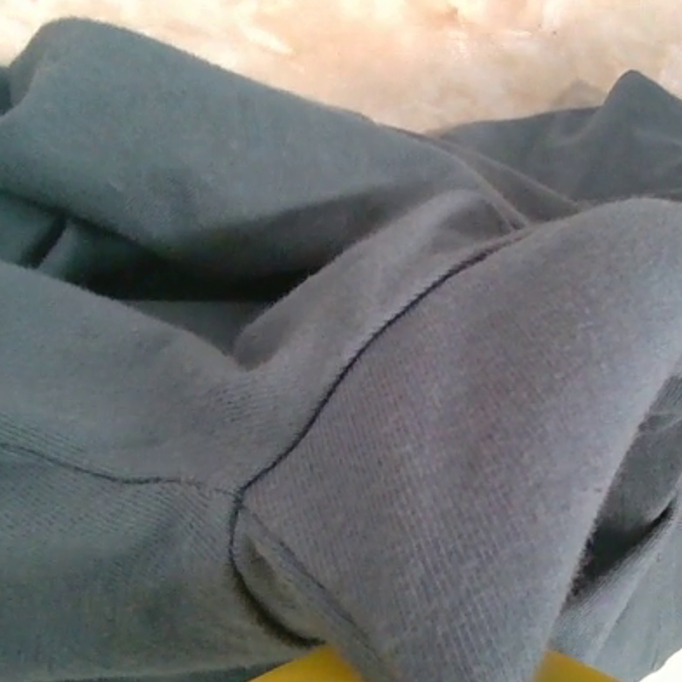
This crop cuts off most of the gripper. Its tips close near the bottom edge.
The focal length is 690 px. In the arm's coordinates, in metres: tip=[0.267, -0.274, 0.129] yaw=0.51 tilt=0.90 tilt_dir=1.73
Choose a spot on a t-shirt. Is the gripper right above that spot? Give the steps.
T-shirt: at (463, 437)
Where the gripper would land: (278, 664)
Gap right in the image ≈ -0.012 m (measured parallel to the ground, though from here the point appears right of the landing spot)
Gap up in the image ≈ 0.019 m
Image right, in the arm's axes = (cos(yaw), sin(yaw)) = (cos(0.51), sin(0.51)) = (0.873, 0.488)
Image up, in the arm's axes = (-sin(yaw), cos(yaw)) = (-0.488, 0.873)
Move = gap right * image right + gap up * image up = -0.012 * (0.873, 0.488) + 0.019 * (-0.488, 0.873) = (-0.020, 0.011) m
Goal = tip + move = (0.267, -0.274) + (-0.020, 0.011) = (0.247, -0.263) m
Distance to move = sqrt((-0.020)^2 + 0.011^2) = 0.023 m
Lined up (within 0.02 m)? 0.023 >= 0.02, so no
